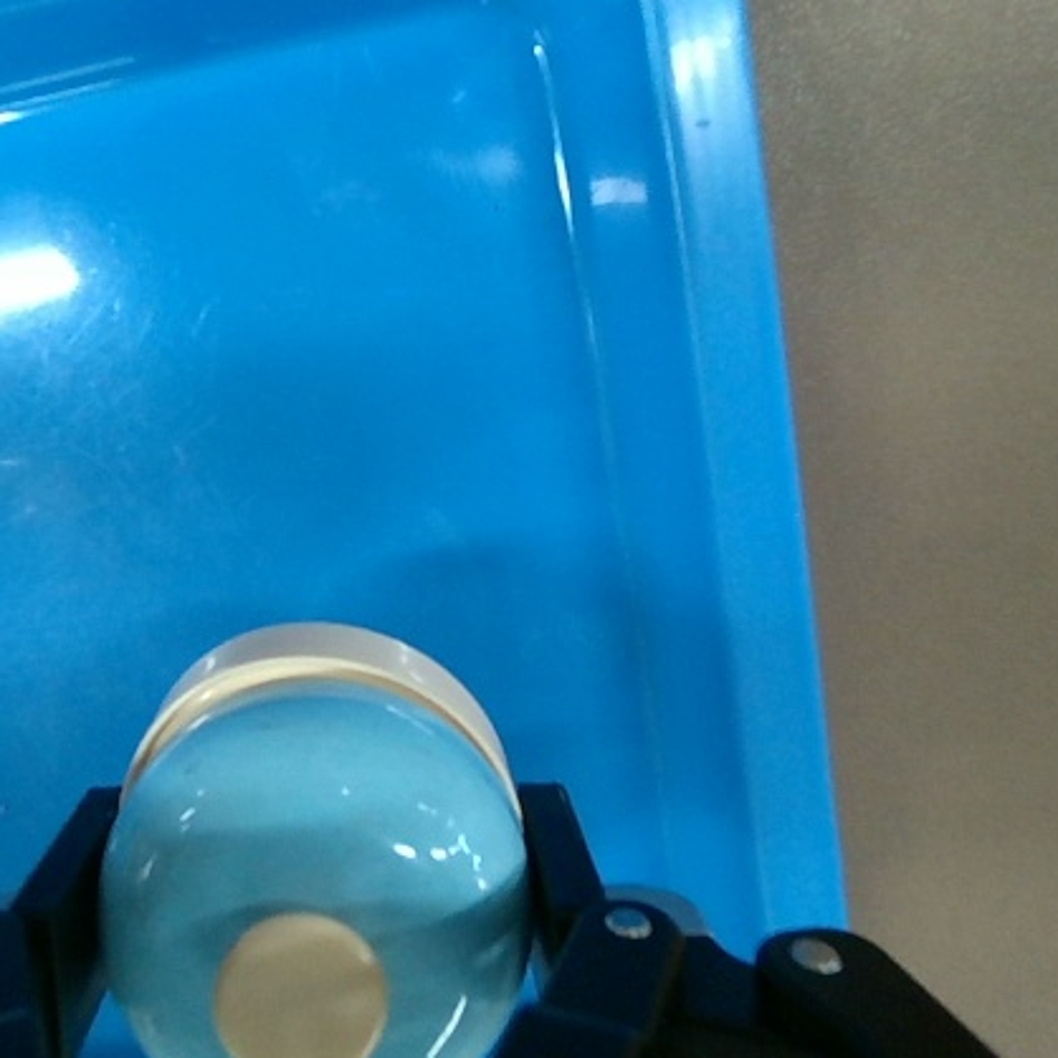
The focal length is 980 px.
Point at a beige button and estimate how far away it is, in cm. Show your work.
Position in the image: (302, 995)
Edges: (216, 993), (385, 993)
Apparent size = 385 - 216 = 169 px
Physical size: about 1.9 cm
Depth = focal length * physical size / apparent size = 980 * 1.9 / 169 = 11.0 cm
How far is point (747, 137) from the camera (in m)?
0.139
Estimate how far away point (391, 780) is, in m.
0.120
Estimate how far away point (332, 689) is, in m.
0.130
